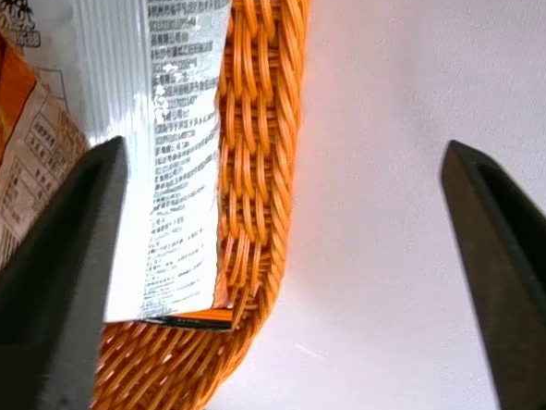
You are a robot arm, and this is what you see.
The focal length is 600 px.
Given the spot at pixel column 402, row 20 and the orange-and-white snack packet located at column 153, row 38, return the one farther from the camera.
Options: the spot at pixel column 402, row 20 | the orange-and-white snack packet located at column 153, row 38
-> the spot at pixel column 402, row 20
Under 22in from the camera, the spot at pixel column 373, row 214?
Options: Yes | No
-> Yes
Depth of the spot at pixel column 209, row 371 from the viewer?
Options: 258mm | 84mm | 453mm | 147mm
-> 258mm
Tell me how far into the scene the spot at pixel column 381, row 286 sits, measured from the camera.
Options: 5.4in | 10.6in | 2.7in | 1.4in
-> 10.6in
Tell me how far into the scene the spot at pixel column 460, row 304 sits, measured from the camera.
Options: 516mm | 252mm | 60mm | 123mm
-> 252mm
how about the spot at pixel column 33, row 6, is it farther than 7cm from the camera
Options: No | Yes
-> Yes
